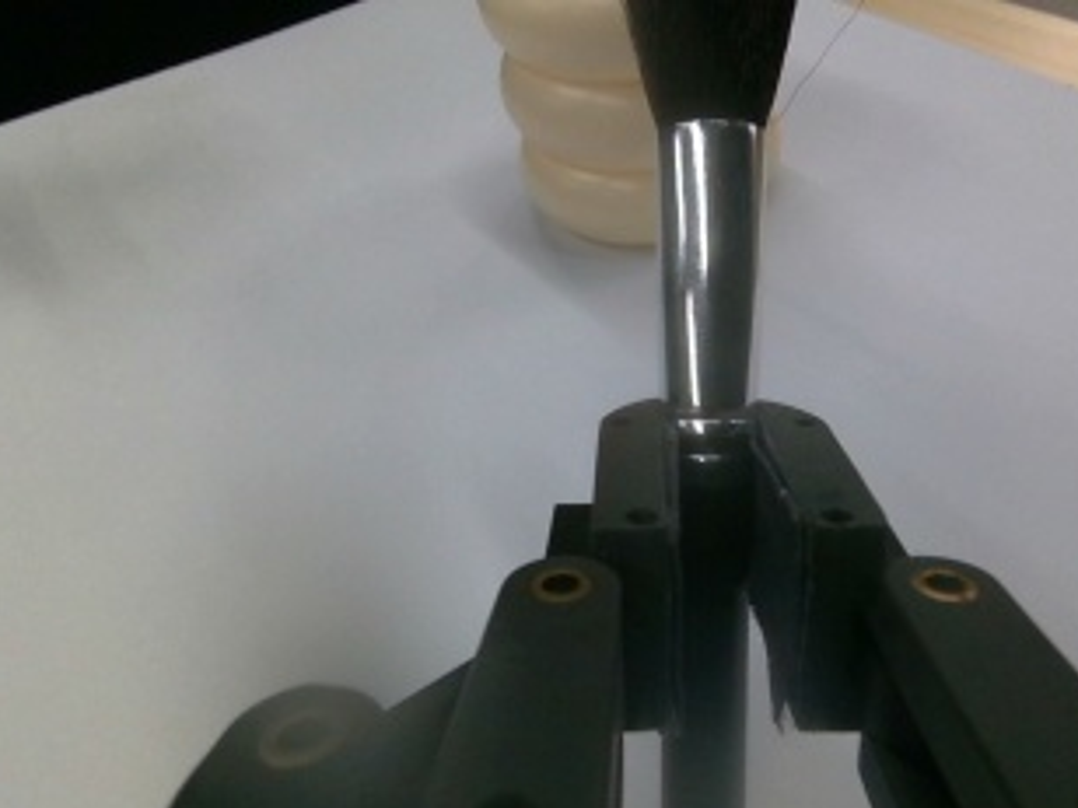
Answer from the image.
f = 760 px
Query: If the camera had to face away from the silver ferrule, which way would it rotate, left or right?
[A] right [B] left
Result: B
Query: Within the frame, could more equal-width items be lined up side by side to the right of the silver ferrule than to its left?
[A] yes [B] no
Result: B
